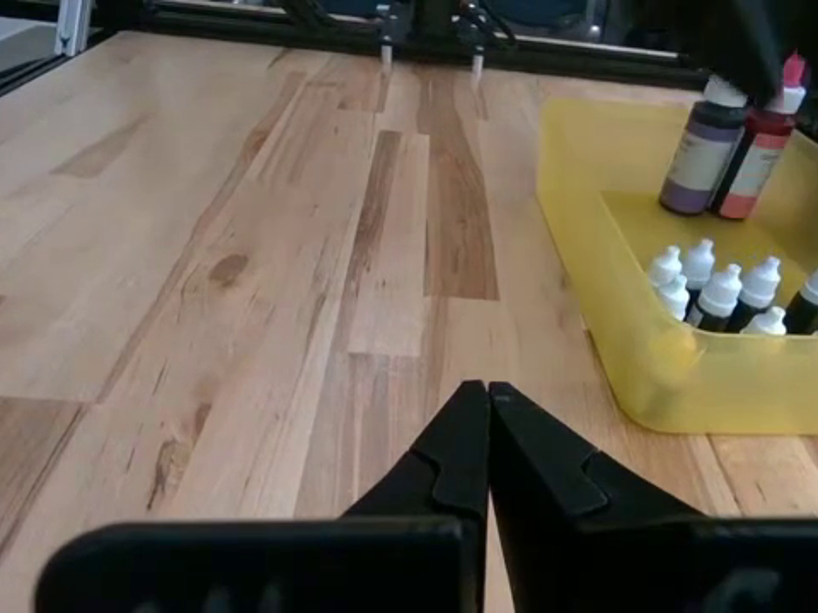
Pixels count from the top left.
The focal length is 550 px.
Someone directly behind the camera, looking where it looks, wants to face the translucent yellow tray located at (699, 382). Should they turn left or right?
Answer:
Right.
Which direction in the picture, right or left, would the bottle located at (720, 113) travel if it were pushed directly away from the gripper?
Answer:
Right.
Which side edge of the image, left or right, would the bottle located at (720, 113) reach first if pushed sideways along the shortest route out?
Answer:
Right.
